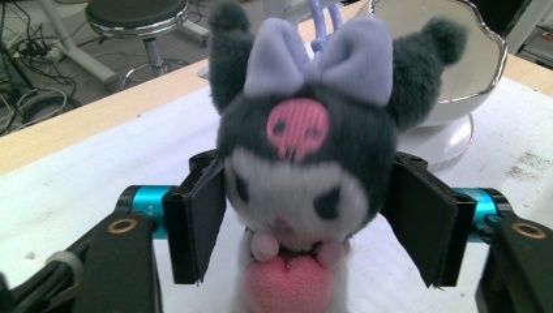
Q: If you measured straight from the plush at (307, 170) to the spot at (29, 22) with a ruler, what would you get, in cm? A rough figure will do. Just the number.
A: 209
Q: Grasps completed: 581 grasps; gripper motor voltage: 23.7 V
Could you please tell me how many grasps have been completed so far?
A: So far, 581 grasps have been completed.
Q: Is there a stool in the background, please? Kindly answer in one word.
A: Yes
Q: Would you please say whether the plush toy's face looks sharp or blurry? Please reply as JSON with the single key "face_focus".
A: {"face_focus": "blurry"}
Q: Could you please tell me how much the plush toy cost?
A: I can't tell the plush toy's price from this photo.
